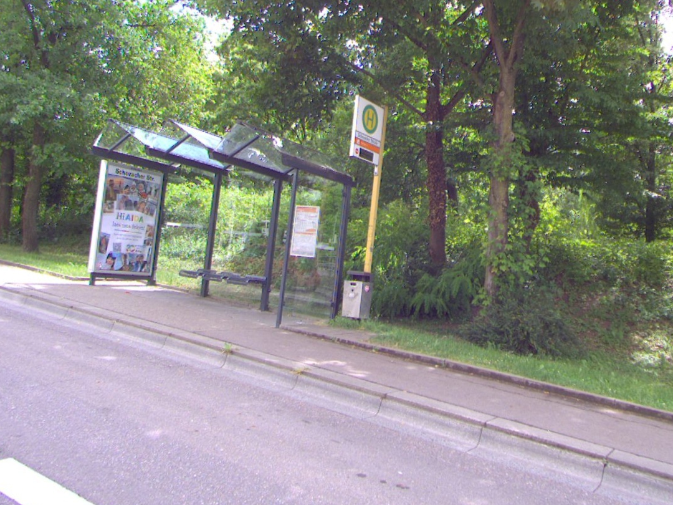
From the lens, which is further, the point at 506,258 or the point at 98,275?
the point at 98,275

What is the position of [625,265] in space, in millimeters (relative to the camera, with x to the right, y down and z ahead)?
(6457, 294, 13203)

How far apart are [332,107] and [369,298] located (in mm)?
6054

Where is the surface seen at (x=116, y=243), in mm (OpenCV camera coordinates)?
(-4078, -169, 11960)

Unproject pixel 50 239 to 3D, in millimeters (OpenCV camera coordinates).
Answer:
(-9427, -437, 21477)

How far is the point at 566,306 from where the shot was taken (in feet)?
39.3

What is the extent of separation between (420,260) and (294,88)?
16.3 ft

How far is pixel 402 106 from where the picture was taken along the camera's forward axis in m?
15.2

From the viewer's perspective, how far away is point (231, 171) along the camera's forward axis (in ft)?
39.4

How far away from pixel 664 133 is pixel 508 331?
469 cm

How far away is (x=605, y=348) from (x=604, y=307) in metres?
1.56

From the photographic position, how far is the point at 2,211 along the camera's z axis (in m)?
20.3

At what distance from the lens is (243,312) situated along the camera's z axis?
10570 mm

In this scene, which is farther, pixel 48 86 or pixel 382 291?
pixel 48 86

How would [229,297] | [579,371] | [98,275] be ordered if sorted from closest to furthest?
[579,371] → [98,275] → [229,297]

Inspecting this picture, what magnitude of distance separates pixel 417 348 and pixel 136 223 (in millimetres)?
6654

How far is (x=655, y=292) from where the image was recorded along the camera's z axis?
38.5ft

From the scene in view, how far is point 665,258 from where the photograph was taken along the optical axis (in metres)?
12.9

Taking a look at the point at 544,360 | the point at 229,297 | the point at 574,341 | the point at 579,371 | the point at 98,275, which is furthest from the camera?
the point at 229,297

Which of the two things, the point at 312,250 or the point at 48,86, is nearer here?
the point at 312,250

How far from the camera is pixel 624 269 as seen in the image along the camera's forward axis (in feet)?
42.9

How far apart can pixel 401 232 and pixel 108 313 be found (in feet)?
26.7

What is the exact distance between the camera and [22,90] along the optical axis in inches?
555
